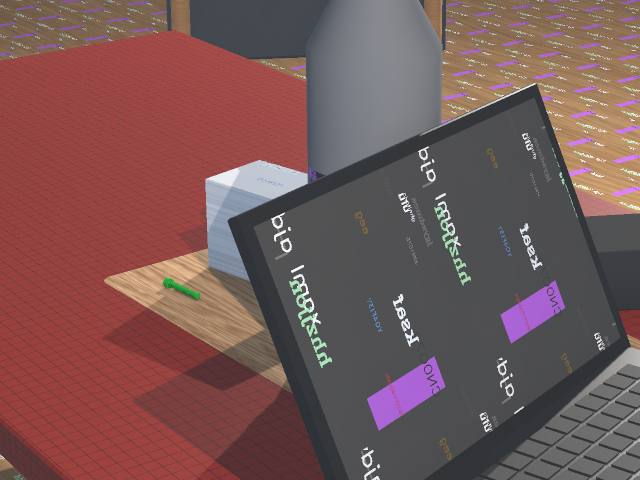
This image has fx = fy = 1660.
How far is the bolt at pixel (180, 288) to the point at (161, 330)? 0.07 m
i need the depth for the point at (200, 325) 1.23 m
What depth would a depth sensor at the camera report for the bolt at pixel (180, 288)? 1.28 m
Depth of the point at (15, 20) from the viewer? 5.22 m
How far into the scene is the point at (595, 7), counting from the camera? 5.30 m
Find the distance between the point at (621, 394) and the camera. 1.09 m
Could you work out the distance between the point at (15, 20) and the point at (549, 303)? 4.33 m
